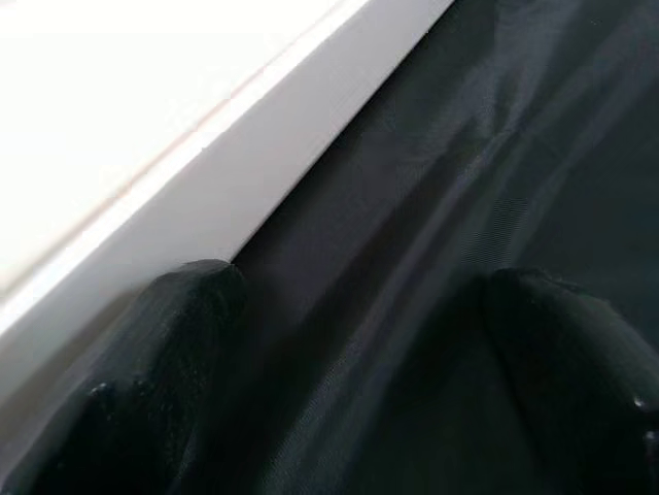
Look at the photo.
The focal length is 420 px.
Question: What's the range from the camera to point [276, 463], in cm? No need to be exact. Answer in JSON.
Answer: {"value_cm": 8}

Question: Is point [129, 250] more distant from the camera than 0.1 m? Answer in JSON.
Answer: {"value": false}

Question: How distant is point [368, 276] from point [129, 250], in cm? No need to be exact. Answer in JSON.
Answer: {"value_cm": 6}

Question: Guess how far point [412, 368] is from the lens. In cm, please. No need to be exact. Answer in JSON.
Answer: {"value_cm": 9}

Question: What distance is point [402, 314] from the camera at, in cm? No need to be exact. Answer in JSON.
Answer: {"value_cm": 11}

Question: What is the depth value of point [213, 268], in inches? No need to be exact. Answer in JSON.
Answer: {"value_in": 3}

